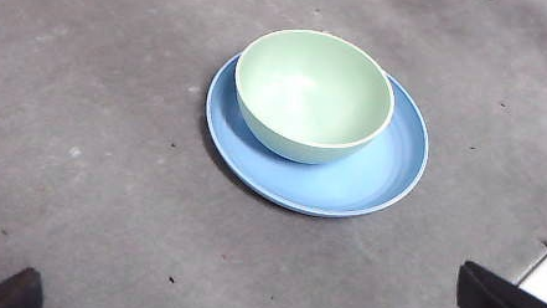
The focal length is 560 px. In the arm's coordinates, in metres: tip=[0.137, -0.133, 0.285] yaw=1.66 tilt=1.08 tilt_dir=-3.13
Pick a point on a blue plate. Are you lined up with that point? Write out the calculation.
Blue plate: at (362, 183)
Going straight down, the gripper lands: below the picture
Error right in the picture ≈ 0.133 m
Error up in the picture ≈ 0.237 m
Picture right, in the arm's axes = (cos(yaw), sin(yaw)) = (cos(1.66), sin(1.66)) = (-0.089, 0.996)
Picture up, in the arm's axes = (-sin(yaw), cos(yaw)) = (-0.996, -0.089)
Move = error right × picture right + error up × picture up = 0.133 × (-0.089, 0.996) + 0.237 × (-0.996, -0.089) = (-0.248, 0.111) m
Target = tip + move = (0.137, -0.133) + (-0.248, 0.111) = (-0.111, -0.022) m
Distance to move = √((-0.248)² + 0.111²) = 0.272 m
Lined up (within 0.02 m)? 0.272 ≥ 0.02, so no
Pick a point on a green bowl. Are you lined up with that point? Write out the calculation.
Green bowl: at (315, 98)
Going straight down, the gripper lands: below the picture
Error right in the picture ≈ 0.098 m
Error up in the picture ≈ 0.333 m
Picture right, in the arm's axes = (cos(yaw), sin(yaw)) = (cos(1.66), sin(1.66)) = (-0.089, 0.996)
Picture up, in the arm's axes = (-sin(yaw), cos(yaw)) = (-0.996, -0.089)
Move = error right × picture right + error up × picture up = 0.098 × (-0.089, 0.996) + 0.333 × (-0.996, -0.089) = (-0.340, 0.068) m
Target = tip + move = (0.137, -0.133) + (-0.340, 0.068) = (-0.203, -0.065) m
Distance to move = √((-0.340)² + 0.068²) = 0.347 m
Lined up (within 0.02 m)? 0.347 ≥ 0.02, so no
